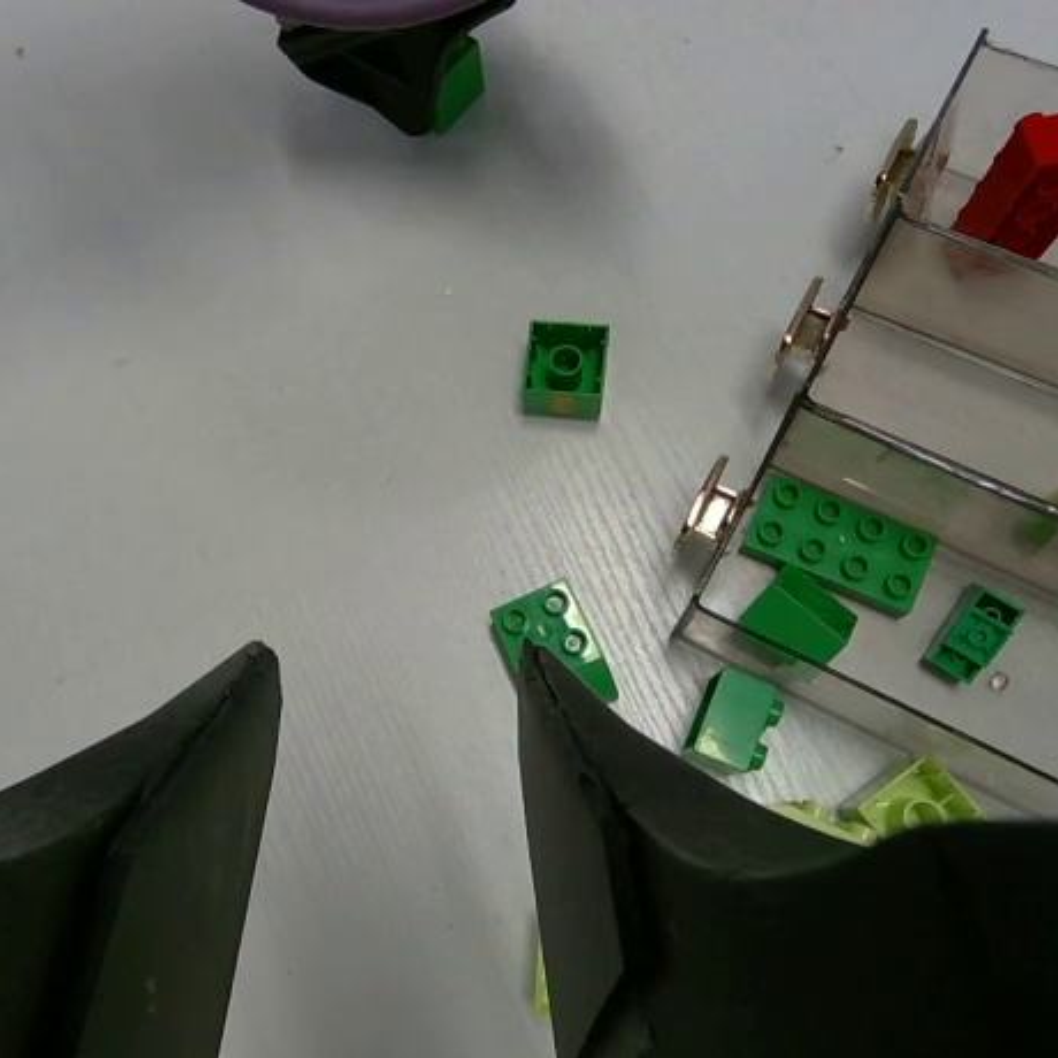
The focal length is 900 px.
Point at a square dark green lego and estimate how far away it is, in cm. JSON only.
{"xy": [564, 355], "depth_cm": 36.2}
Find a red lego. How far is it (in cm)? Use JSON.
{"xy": [1056, 159], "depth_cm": 30.3}
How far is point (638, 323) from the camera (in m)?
0.379
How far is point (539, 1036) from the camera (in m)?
0.314
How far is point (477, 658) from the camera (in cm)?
35.1
